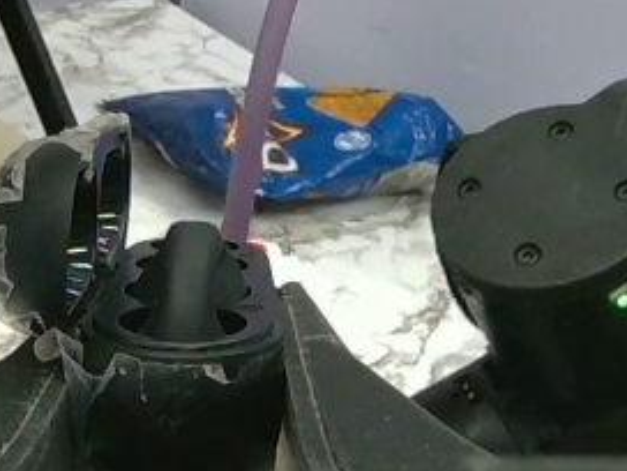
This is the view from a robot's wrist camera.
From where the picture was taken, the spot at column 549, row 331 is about twenty-two centimetres away.
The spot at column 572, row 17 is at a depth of eighty-one centimetres.
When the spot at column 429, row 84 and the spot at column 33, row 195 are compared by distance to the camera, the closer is the spot at column 33, row 195.
